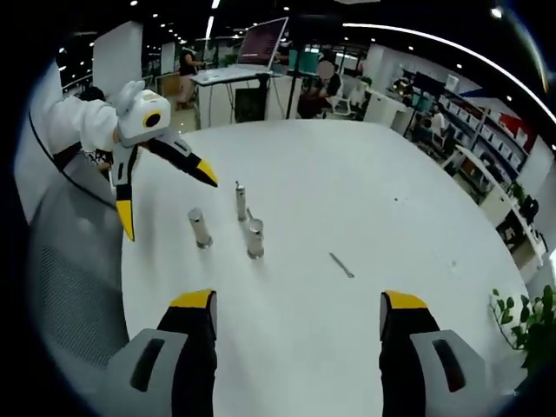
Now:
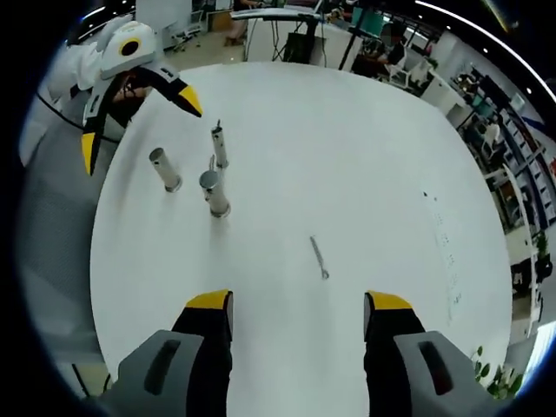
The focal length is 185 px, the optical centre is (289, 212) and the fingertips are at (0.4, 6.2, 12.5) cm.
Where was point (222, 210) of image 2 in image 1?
[261, 252]
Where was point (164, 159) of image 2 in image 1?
[202, 217]
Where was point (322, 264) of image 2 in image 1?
[346, 270]
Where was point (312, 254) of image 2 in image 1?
[335, 265]
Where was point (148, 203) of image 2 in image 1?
[183, 261]
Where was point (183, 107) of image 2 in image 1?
[201, 179]
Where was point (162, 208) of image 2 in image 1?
[200, 262]
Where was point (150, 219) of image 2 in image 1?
[191, 273]
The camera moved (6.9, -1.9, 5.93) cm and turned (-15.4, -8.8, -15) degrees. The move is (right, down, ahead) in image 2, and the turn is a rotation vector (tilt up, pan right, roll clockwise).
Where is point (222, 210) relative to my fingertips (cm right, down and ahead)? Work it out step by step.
Same point in image 1: (261, 252)
Lens distortion: small
Without the rotation = (261, 252) rotated by (15.4, 8.8, 15) degrees = (287, 197)
Shift in x = 287 - 222 = 65 px
Pixels from centre = 287 - 289 = -2 px
Depth = (focal length · move right - pixels from centre · move ahead) / shift = (185 · 6.9 - (-2) · 5.93) / 65 = (1276.5 - (-11.86)) / 65 = 1288.36 / 65 = 19.8 cm
Right of the camera ≈ -7.5 cm
Down from the camera ≈ -0.2 cm
From the fingertips = (right, down, depth) - fingertips = (-7.5, -0.2, 19.8) - (0.4, 6.2, 12.5) = (-7.9, -6.4, 7.3) cm
Would the fingertips close on that exact spot? no
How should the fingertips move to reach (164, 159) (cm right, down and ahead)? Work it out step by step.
Same point in image 1: (202, 217)
Lens distortion: too large to triangulate
Depth by eye ≈ 16.2 cm
Right of the camera ≈ -13.7 cm
Down from the camera ≈ -5.8 cm
From the fingertips = (right, down, depth) - fingertips = (-13.7, -5.8, 16.2) - (0.4, 6.2, 12.5) = (-14.1, -12.0, 3.7) cm
Would the fingertips close on that exact spot? no
